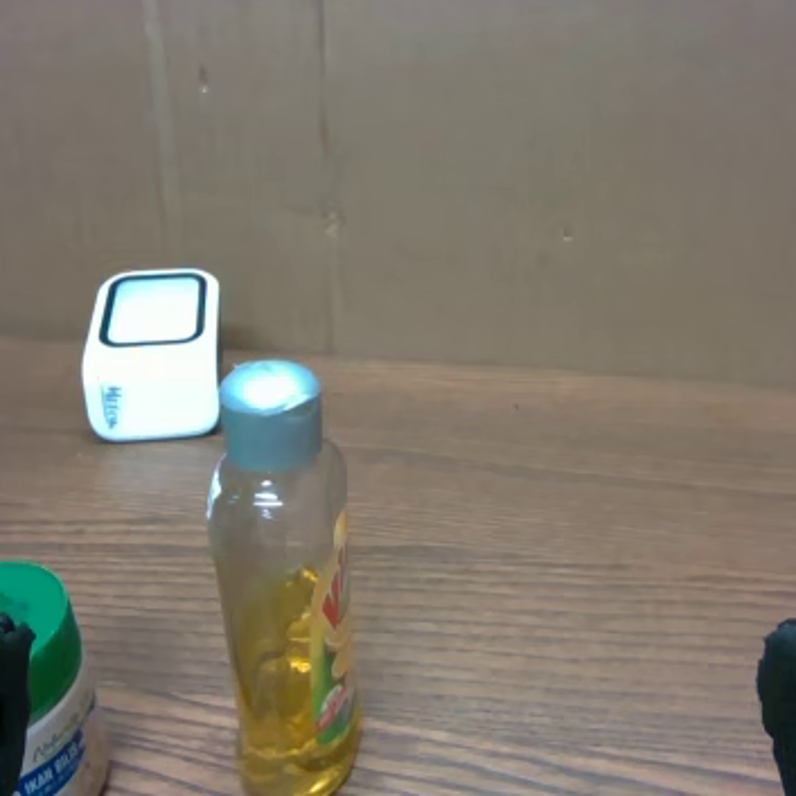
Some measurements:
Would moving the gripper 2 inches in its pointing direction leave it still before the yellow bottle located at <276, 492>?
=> Yes
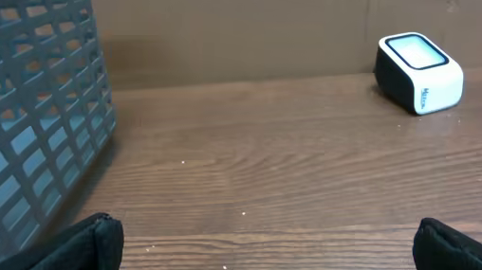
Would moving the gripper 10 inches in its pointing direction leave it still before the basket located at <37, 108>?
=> No
